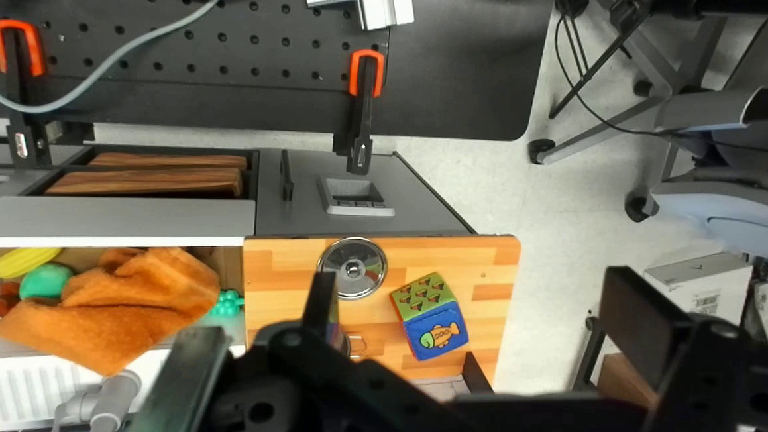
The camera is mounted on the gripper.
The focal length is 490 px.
width (the colourful cube located at (430, 318)) (cm):
7.8
the colourful cube located at (430, 318) long side (cm):
11.0
